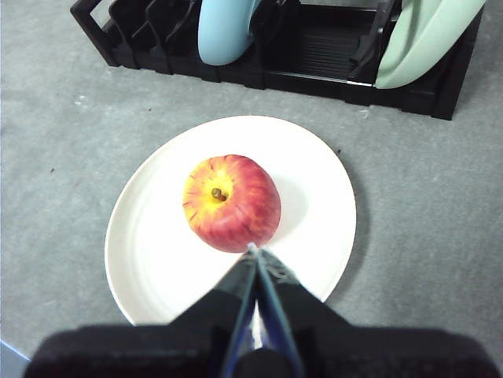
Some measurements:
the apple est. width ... 68 mm.
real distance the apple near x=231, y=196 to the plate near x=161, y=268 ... 100 mm.
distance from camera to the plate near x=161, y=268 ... 288 mm.
